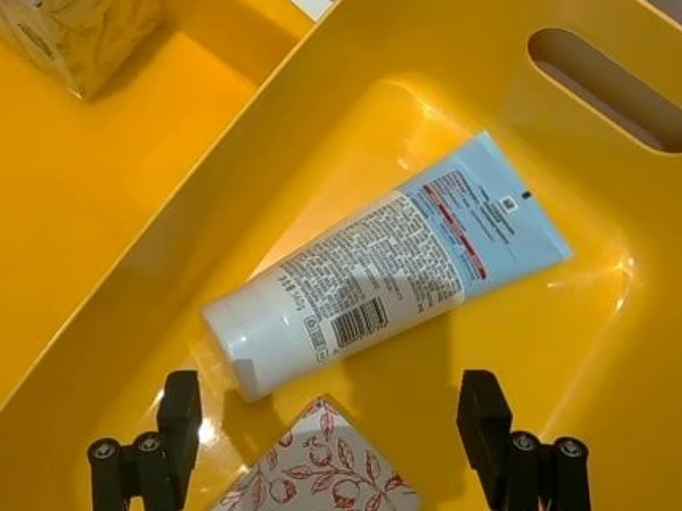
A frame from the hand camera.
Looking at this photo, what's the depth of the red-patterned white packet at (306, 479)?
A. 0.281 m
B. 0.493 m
A
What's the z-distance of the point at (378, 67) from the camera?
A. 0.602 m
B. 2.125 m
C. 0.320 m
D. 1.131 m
C
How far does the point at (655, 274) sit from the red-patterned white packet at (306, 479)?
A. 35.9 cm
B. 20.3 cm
B
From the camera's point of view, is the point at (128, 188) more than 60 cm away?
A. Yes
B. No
B
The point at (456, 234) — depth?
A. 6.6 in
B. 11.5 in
B
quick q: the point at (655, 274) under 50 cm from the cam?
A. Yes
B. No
A
